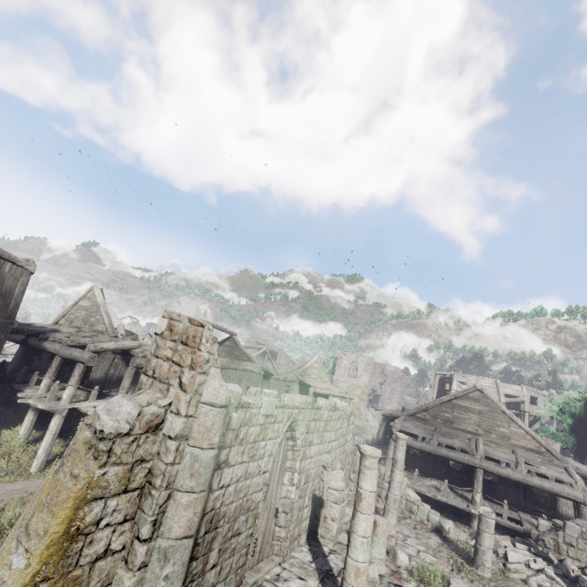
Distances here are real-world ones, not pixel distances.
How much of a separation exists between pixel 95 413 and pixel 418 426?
19515 millimetres

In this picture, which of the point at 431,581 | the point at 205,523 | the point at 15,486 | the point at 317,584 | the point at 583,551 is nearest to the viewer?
the point at 205,523

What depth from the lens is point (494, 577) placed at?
10.9m

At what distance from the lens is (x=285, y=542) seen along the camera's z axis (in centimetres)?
901

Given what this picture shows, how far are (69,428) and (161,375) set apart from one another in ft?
50.1

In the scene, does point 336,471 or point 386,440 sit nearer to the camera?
point 336,471

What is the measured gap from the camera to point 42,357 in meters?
19.7

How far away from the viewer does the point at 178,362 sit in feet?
16.7

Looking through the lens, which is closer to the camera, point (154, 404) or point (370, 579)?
point (154, 404)

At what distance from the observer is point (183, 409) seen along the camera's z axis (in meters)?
4.74

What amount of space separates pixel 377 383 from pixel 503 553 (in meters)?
61.8

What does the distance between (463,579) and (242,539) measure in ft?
29.9

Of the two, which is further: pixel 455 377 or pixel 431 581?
pixel 455 377

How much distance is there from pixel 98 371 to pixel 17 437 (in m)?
4.17

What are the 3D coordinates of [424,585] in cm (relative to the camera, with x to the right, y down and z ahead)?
(427, 954, 959)

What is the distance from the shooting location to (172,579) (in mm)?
4453

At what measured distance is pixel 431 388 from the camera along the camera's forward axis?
66.6 m

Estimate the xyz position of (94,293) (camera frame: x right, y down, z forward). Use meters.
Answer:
(-13.22, -0.03, 19.55)

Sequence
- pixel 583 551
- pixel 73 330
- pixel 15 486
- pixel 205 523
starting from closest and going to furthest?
pixel 205 523
pixel 15 486
pixel 583 551
pixel 73 330

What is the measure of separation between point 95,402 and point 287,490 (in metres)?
10.2

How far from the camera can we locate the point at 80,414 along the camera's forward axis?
15508mm

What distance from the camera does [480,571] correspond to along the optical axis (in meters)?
11.0

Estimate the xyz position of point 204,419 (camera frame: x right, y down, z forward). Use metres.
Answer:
(-1.48, 2.11, 4.92)
